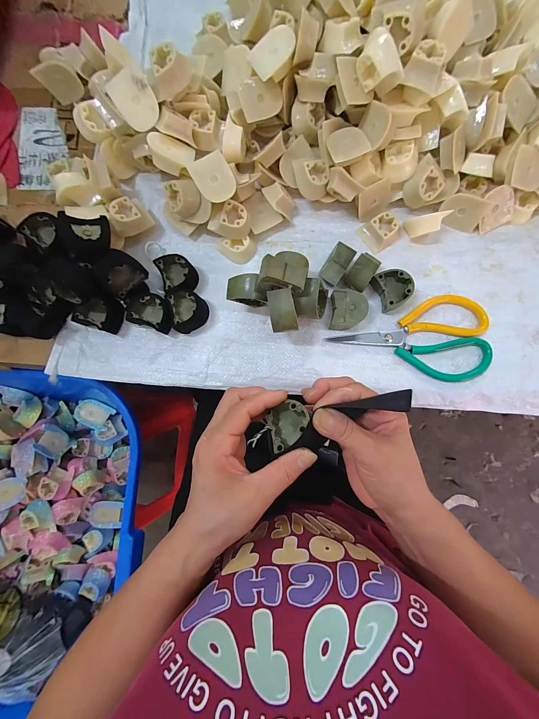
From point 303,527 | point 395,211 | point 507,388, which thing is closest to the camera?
point 303,527

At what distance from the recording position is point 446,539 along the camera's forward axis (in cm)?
22.4

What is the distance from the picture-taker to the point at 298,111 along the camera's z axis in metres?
0.33

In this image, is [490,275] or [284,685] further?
[490,275]

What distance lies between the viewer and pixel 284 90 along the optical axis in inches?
12.48

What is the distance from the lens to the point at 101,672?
0.650 feet

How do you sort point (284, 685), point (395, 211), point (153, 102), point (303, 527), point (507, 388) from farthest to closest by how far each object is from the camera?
point (395, 211)
point (507, 388)
point (153, 102)
point (303, 527)
point (284, 685)

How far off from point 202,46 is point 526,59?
0.38 m

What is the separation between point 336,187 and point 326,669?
40.9 cm

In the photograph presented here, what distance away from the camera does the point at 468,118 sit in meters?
0.32

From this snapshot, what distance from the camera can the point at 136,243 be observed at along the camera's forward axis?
0.37m

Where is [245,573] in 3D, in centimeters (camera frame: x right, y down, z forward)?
(-1.8, 15.6, 20.0)

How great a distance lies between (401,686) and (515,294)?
1.318ft

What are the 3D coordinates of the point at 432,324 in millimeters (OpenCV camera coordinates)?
(199, -43, 336)

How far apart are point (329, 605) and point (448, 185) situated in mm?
443

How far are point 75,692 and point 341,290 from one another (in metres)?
0.42

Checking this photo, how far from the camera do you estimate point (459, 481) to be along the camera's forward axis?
3.167ft

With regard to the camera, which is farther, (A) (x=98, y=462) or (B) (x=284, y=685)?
(A) (x=98, y=462)

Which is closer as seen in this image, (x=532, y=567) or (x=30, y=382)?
(x=30, y=382)

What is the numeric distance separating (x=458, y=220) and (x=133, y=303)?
0.42 metres

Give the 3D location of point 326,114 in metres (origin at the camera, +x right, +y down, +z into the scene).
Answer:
(0.070, -0.297, 0.334)

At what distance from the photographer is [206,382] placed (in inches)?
13.65

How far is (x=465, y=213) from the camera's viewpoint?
1.120ft
